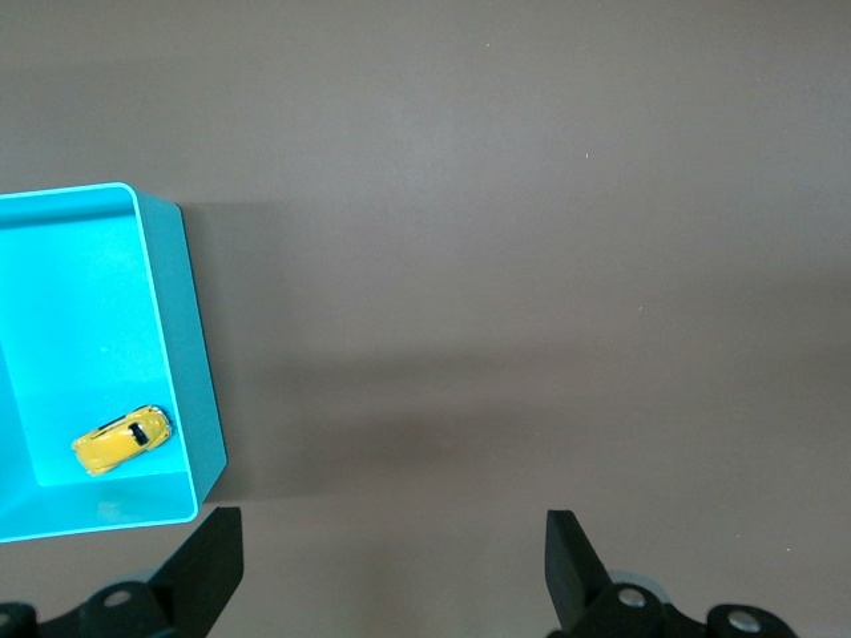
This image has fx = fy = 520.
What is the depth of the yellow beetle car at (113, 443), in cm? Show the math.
Real size ≈ 10.2 cm
Opposite edges: (78, 461), (167, 418)
Size in the image = √((167 − 78)² + (461 − 418)²) = 99 px
Depth = focal length × real size / size in the image = 520 × 10.2 / 99 = 53.6 cm
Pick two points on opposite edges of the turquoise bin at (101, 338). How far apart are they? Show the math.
Real size ≈ 32.3 cm
Opposite edges: (79, 186), (116, 527)
Size in the image = √((116 − 79)² + (527 − 186)²) = 343 px
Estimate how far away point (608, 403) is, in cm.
58.6
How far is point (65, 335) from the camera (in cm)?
55.9
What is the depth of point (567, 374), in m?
0.579
